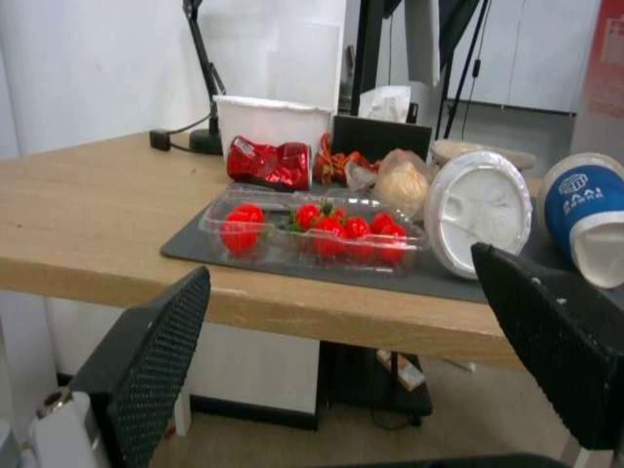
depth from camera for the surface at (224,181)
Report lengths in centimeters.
47.7
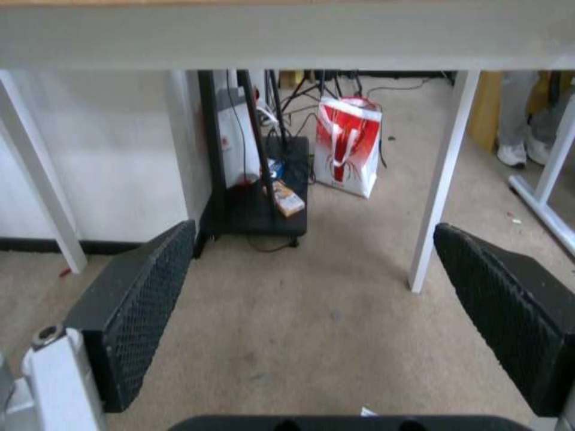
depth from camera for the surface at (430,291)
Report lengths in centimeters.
97.1
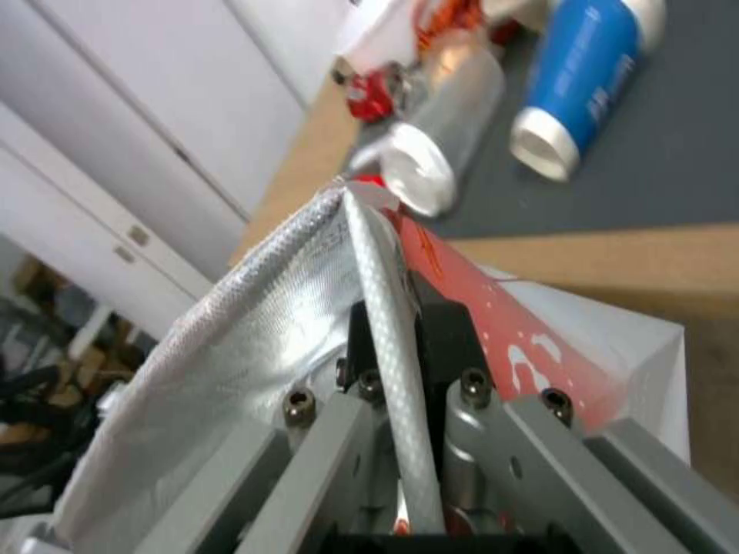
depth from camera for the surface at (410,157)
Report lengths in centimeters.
36.8
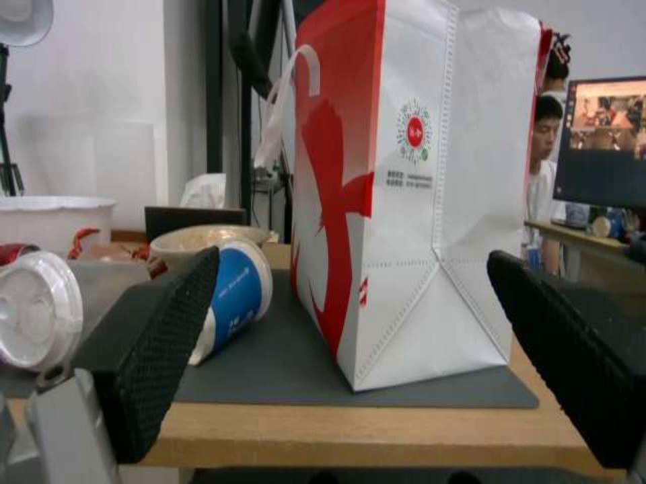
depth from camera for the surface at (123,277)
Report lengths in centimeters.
37.2
